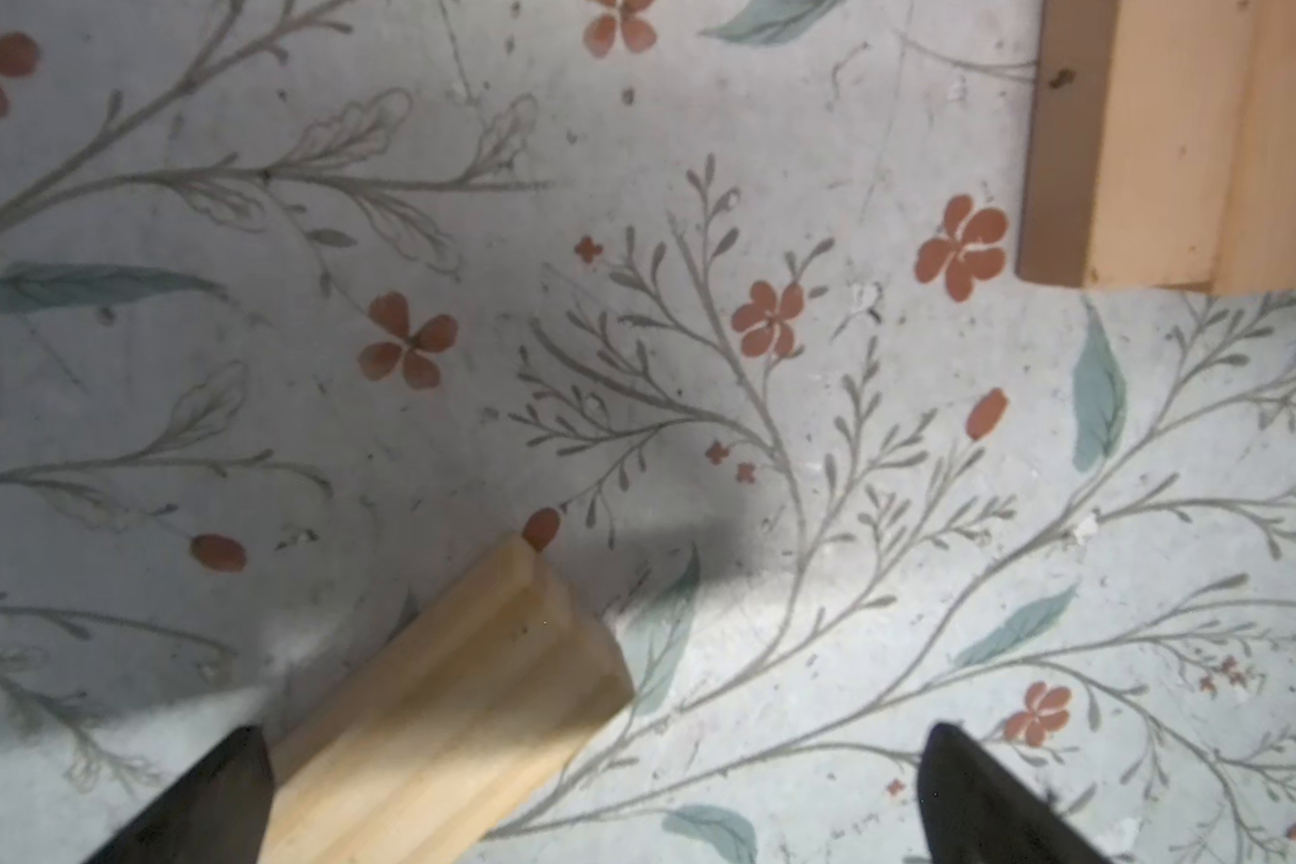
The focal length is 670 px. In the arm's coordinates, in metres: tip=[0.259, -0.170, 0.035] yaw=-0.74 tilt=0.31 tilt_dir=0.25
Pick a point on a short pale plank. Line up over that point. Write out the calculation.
Short pale plank: pixel (444, 736)
Spot straight below the gripper: (576, 716)
Gap right in the picture ≈ -0.021 m
Gap up in the picture ≈ -0.001 m
Picture right, in the arm's axes = (cos(yaw), sin(yaw)) = (cos(-0.74), sin(-0.74)) = (0.738, -0.674)
Picture up, in the arm's axes = (-sin(yaw), cos(yaw)) = (0.674, 0.738)
Move = gap right × picture right + gap up × picture up = -0.021 × (0.738, -0.674) + (-0.001) × (0.674, 0.738) = (-0.016, 0.013) m
New position = tip + move = (0.259, -0.170) + (-0.016, 0.013) = (0.243, -0.157) m
Length of the move = √((-0.016)² + 0.013²) = 0.021 m
Lined up before the move (within 0.02 m)? 0.021 ≥ 0.02, so no
